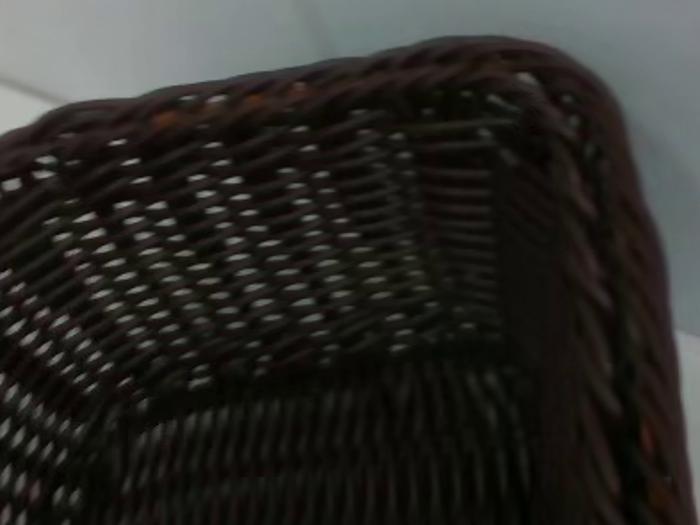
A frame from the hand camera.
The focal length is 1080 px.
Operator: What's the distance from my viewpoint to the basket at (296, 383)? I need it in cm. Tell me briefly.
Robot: In this image, the depth of the basket at (296, 383) is roughly 39.5 cm.
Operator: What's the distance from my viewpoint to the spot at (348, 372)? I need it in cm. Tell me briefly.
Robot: In this image, the depth of the spot at (348, 372) is roughly 39.1 cm.
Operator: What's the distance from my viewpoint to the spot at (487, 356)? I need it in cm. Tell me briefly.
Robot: In this image, the depth of the spot at (487, 356) is roughly 37.7 cm.
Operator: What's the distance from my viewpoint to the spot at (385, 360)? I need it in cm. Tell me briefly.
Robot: In this image, the depth of the spot at (385, 360) is roughly 38.8 cm.
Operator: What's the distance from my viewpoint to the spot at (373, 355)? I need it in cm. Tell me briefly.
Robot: In this image, the depth of the spot at (373, 355) is roughly 39.0 cm.
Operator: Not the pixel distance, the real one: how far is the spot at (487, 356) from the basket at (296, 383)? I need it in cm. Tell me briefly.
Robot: A string stretched from the spot at (487, 356) to the basket at (296, 383) would measure 7.0 cm.
